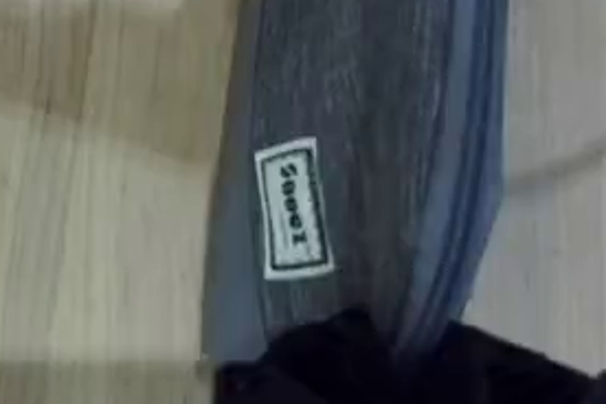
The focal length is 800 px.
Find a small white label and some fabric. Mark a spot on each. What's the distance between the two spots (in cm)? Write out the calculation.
Small white label: pixel (293, 209), depth ≈ 21.3 cm
Fabric: pixel (365, 198), depth ≈ 19.8 cm
Offset across the image ≈ 1.6 cm
Depth offset = 21.3 - 19.8 = 1.5 cm
Total distance = √(offset across the image² + depth offset²) = √(1.6² + 1.5²) = 2.2 cm
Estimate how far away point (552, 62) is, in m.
0.288
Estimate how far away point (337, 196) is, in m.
0.204
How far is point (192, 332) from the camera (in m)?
0.253
